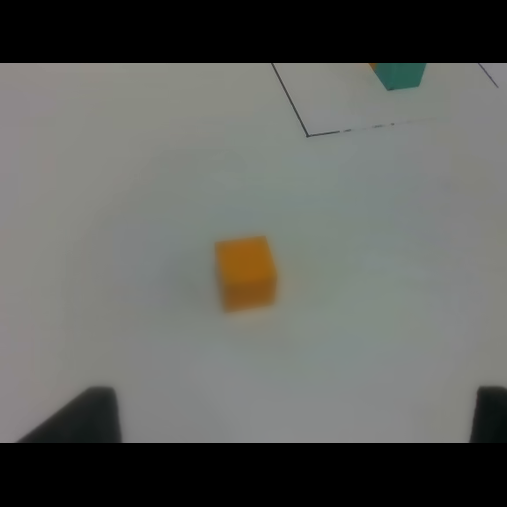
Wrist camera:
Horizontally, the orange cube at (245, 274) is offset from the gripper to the left.
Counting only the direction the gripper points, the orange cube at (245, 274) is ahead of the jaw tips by 249 millimeters.
